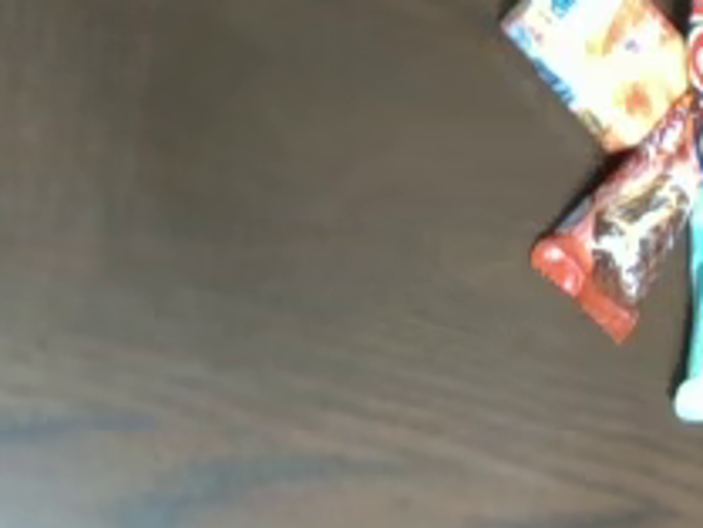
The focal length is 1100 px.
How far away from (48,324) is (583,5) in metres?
0.24

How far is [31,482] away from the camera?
0.40 m

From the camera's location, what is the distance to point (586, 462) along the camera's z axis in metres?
0.45

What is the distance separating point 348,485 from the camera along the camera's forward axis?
42.3cm

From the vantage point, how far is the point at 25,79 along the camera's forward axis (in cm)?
41.2

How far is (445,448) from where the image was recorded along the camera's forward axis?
1.420ft

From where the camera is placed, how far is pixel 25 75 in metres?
0.41

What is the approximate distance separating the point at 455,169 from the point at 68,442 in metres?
0.18

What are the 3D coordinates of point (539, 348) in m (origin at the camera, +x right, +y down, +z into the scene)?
(0.076, 0.033, 0.445)

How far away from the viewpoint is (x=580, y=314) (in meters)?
0.45

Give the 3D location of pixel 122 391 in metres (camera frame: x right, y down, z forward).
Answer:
(-0.084, 0.046, 0.409)

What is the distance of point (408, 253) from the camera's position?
0.44 m

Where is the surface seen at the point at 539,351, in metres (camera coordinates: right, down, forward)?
(0.076, 0.035, 0.445)

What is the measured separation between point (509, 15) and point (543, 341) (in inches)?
5.26

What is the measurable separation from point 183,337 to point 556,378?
150mm

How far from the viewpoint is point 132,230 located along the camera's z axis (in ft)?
1.36

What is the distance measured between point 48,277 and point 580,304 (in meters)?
0.21
